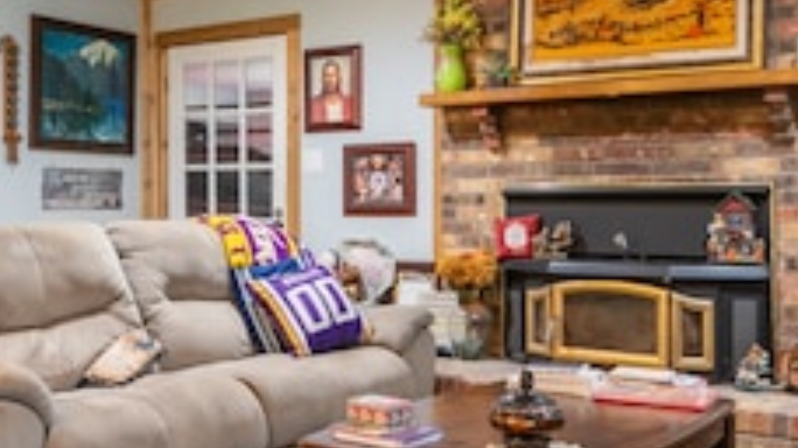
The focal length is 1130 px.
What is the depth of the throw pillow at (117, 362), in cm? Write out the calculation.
Endpoints: (84, 386), (156, 338)
Real size ~ 29.0 cm
Size in pixels = sqrt((156 - 84)**2 + (386 - 338)**2) = 87 px
Depth = focal length * real size / size in pixels = 1130 * 29.0 / 87 = 376.7 cm
